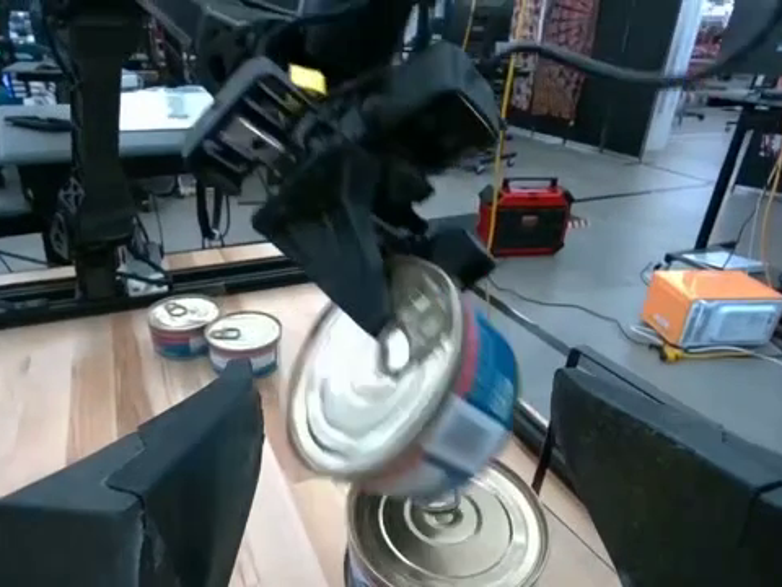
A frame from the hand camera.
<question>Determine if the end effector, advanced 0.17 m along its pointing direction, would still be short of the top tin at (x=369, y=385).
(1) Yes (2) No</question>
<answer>2</answer>
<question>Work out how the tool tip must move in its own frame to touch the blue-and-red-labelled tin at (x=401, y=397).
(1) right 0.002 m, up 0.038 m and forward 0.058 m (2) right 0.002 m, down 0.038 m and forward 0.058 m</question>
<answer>2</answer>
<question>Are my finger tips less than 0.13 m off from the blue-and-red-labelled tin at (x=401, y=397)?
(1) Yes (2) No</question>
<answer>1</answer>
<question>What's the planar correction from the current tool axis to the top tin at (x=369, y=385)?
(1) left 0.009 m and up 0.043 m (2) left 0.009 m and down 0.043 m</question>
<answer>2</answer>
